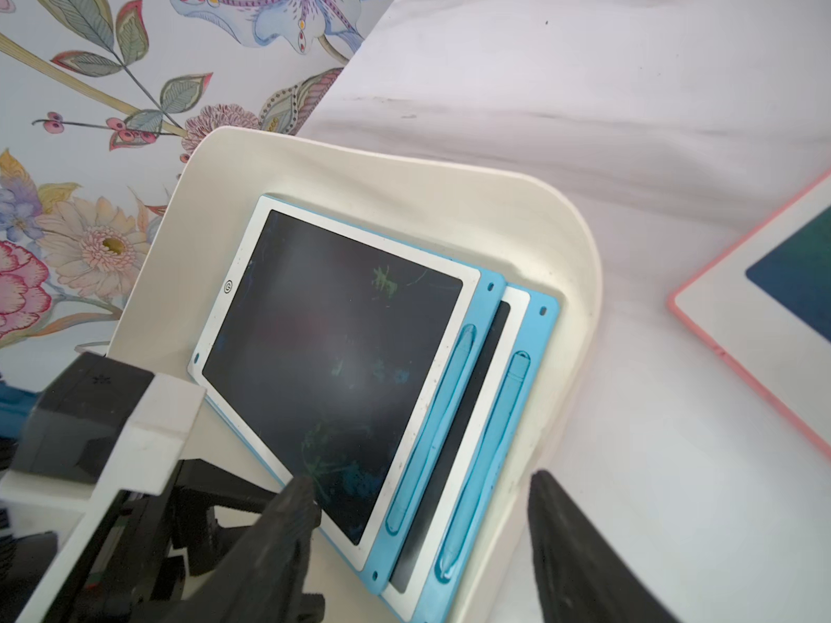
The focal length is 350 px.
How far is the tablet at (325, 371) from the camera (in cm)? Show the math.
Real span ≈ 16.9 cm
Endpoints: (280, 481), (382, 236)
Apparent span = sqrt((382 - 280)^2 + (481 - 236)^2) = 265 px
Depth = focal length * real span / apparent span = 350 * 16.9 / 265 = 22.3 cm
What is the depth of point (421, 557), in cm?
18.2
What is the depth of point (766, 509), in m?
0.137
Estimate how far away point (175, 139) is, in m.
0.377
